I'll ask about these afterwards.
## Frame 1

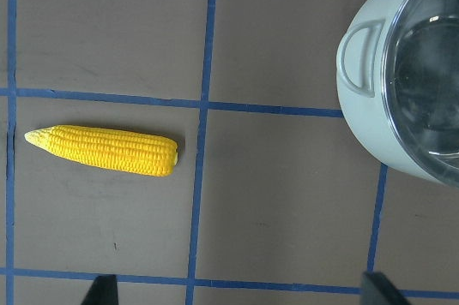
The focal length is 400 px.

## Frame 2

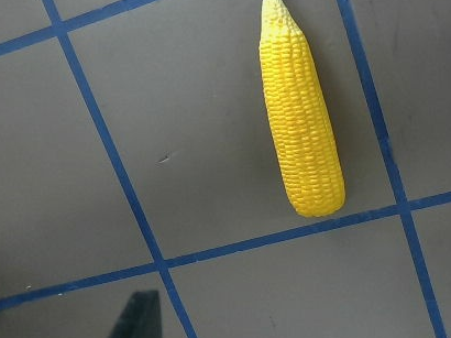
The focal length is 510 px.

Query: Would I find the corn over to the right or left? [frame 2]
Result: right
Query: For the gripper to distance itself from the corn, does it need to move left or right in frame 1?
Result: right
